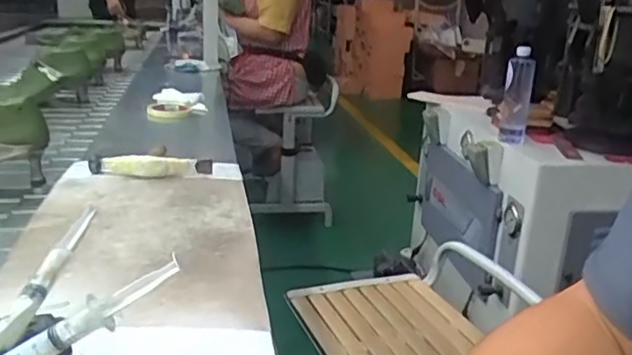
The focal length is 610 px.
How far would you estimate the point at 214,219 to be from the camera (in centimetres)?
74.3

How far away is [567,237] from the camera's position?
1.41 m

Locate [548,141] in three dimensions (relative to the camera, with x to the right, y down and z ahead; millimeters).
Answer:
(605, -93, 1590)

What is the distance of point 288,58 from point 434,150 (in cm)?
81.0

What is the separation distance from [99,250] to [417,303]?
0.65m

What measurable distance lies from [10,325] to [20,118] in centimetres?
64.3

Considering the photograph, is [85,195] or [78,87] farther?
[78,87]

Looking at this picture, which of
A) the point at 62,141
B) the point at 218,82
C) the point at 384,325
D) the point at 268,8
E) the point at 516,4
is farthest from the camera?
the point at 268,8

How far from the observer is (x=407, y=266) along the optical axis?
84.55 inches

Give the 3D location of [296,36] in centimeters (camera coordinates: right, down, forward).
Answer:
(-7.9, -57.2, 247.9)

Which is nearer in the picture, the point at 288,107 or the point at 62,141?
the point at 62,141

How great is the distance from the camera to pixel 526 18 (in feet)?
5.50

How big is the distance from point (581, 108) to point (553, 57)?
334 millimetres

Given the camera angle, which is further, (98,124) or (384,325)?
(98,124)

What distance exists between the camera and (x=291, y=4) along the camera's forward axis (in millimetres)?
2428

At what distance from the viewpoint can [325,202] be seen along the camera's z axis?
2.71 meters

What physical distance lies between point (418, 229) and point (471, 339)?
3.726 ft

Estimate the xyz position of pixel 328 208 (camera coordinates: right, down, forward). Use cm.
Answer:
(5.5, 13.6, 267.1)

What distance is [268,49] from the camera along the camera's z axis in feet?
7.93

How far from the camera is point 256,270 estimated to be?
0.61 metres

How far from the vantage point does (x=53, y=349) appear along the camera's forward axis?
0.38m

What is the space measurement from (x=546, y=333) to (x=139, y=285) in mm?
250

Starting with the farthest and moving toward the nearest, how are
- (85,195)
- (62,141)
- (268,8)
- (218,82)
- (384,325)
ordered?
(268,8) > (218,82) > (62,141) > (384,325) > (85,195)
